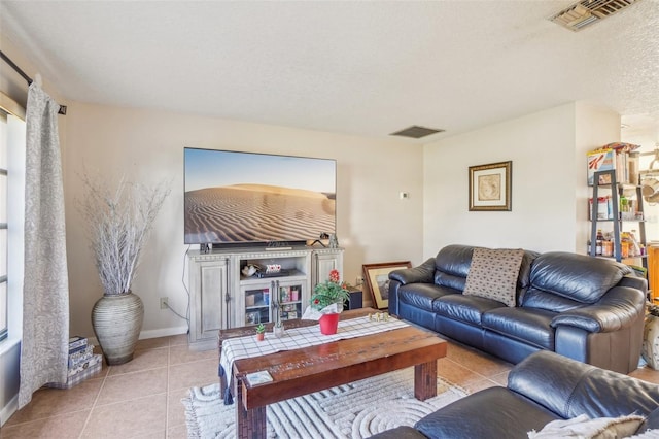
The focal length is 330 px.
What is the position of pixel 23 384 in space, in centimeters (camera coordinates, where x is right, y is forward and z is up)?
(-196, 210, -106)

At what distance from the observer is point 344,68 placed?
2.50 metres

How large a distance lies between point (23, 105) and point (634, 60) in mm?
4351

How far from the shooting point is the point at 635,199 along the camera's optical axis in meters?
3.54

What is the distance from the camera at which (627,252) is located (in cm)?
320

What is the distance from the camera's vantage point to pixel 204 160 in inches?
138

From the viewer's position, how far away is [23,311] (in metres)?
2.11

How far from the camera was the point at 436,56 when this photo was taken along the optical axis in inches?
90.4

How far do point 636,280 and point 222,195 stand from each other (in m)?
3.88

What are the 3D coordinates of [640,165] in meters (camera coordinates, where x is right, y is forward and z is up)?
(5.12, 5.40, 0.89)

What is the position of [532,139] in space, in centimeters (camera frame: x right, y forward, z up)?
(222, 358, 87)

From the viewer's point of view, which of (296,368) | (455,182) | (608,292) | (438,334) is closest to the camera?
(296,368)

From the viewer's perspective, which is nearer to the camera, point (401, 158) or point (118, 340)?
point (118, 340)

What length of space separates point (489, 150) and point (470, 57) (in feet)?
6.80

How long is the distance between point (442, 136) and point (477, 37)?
2.65 m

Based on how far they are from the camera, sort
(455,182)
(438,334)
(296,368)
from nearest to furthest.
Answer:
(296,368) → (438,334) → (455,182)

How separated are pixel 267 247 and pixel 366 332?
5.75 feet

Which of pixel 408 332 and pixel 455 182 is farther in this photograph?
pixel 455 182

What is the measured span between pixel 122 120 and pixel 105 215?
3.49 ft

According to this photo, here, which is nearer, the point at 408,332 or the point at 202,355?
the point at 408,332

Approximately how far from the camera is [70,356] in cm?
251

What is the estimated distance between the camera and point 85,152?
128 inches

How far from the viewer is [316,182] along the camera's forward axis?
4066 mm
